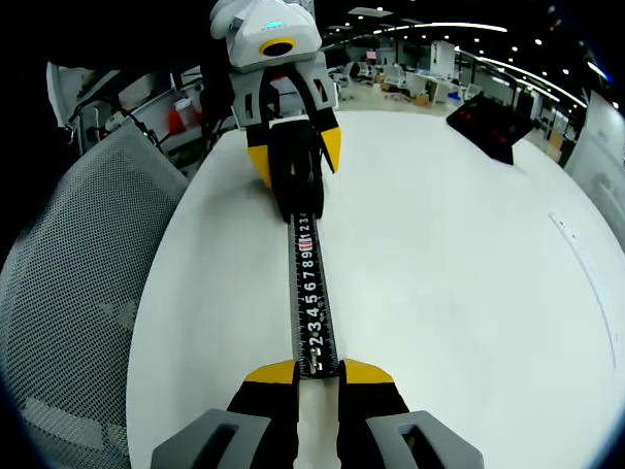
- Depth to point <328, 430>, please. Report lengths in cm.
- about 8.8 centimeters
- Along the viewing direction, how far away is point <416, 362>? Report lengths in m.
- about 0.111 meters
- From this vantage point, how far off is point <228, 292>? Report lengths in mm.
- about 164 millimeters
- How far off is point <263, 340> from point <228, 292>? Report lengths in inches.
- about 2.1 inches
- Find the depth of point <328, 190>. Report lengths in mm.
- about 256 millimeters
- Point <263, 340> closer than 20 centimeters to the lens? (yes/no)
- yes
